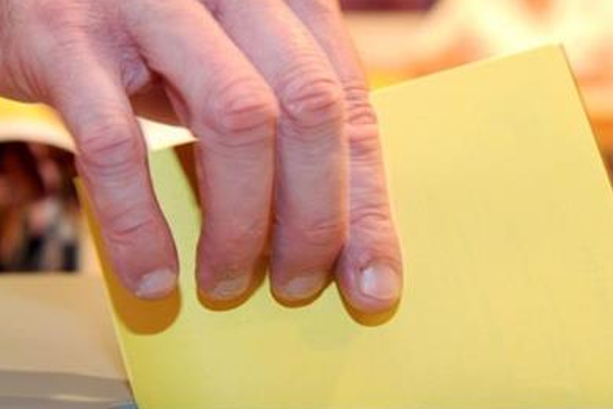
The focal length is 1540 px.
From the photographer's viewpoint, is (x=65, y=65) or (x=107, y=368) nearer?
(x=65, y=65)

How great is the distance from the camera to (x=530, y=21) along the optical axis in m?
4.47

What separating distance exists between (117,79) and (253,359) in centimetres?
12

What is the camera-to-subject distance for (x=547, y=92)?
63 centimetres

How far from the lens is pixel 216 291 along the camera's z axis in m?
0.61

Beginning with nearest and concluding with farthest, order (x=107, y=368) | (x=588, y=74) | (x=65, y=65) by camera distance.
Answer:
(x=65, y=65), (x=107, y=368), (x=588, y=74)

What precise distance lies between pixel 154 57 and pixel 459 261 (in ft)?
0.49

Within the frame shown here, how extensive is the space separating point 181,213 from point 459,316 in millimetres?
121

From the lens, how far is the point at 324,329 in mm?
624

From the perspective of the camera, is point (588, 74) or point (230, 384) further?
point (588, 74)

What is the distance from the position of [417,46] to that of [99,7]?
396 centimetres

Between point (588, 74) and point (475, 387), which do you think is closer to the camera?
point (475, 387)

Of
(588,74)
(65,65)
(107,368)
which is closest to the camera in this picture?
(65,65)

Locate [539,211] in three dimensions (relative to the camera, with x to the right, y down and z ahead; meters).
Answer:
(0.10, 0.00, 0.63)

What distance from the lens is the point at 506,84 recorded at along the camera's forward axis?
2.10 ft

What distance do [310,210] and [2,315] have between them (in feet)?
0.96

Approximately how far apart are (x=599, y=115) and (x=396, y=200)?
8.28 ft

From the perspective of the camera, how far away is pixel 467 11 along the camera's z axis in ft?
14.8

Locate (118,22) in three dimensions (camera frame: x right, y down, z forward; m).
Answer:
(-0.07, -0.07, 0.59)

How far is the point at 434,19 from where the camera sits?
4647 mm

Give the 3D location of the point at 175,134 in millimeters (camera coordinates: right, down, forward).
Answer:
(-140, -75, 1651)

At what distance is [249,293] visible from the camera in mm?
625

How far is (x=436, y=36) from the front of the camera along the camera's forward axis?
4469 millimetres
